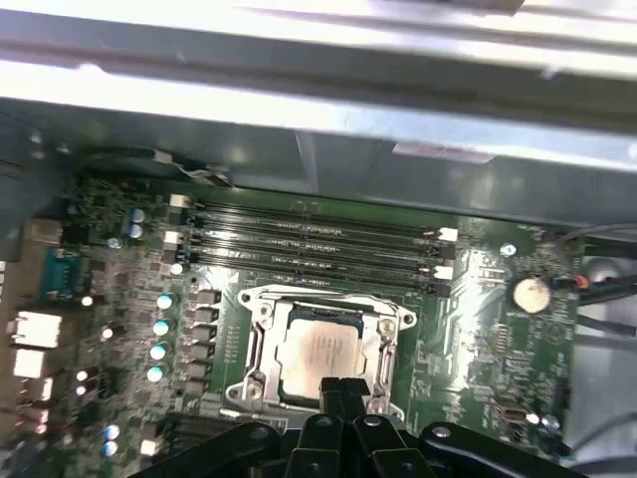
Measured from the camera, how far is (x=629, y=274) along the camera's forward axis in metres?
0.241

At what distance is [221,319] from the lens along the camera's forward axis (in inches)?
9.16

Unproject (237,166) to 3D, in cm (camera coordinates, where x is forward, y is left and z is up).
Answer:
(19.1, 3.8, 3.8)

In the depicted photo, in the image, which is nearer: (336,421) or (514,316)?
(336,421)

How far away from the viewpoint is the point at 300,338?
22.4cm

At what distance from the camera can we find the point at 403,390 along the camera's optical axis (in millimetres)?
229

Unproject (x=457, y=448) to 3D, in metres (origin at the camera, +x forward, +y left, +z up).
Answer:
(0.101, -0.036, -0.053)

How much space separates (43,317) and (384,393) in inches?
7.46

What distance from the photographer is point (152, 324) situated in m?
0.234

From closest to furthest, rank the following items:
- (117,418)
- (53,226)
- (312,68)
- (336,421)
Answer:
(312,68) < (336,421) < (53,226) < (117,418)

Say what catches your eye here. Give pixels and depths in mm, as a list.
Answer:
- cpu (323,355): 223 mm

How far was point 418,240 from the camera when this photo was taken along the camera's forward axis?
22.8cm

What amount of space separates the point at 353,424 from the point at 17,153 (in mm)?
171

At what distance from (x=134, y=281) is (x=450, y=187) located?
18.5cm

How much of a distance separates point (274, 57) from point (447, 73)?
36mm

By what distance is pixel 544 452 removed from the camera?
8.85 inches

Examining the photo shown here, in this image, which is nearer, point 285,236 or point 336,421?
point 336,421

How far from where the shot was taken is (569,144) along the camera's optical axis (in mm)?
82
